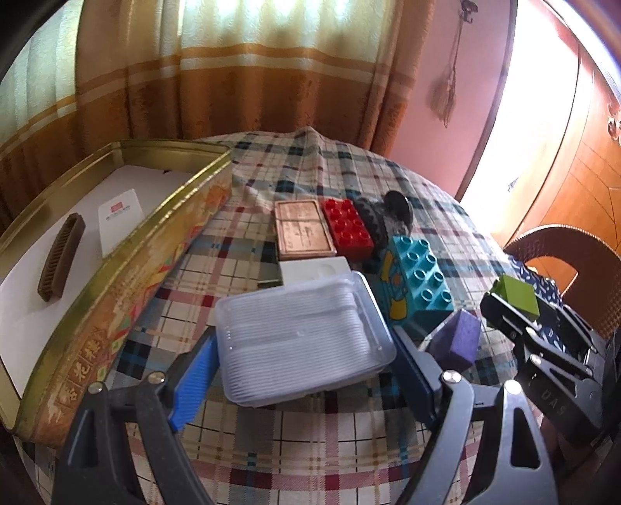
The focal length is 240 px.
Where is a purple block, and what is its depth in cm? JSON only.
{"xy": [456, 342], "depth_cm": 10.8}
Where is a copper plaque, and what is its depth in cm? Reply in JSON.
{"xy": [303, 229], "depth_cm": 18.7}
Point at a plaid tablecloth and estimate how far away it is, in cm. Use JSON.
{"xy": [303, 458], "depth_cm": 9.3}
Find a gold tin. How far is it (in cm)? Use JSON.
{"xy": [117, 280], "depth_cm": 9.9}
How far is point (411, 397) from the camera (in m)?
0.075
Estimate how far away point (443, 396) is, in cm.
6.2
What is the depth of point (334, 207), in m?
0.212
